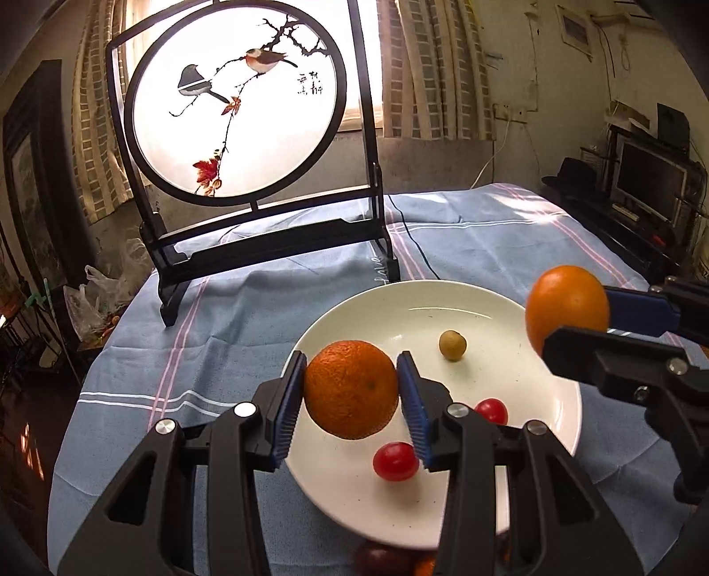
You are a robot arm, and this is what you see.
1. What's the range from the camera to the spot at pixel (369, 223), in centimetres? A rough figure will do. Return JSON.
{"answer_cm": 39}
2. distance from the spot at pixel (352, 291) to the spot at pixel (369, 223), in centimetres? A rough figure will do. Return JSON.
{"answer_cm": 11}
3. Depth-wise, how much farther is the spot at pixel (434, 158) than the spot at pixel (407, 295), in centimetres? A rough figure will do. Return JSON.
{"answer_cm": 69}
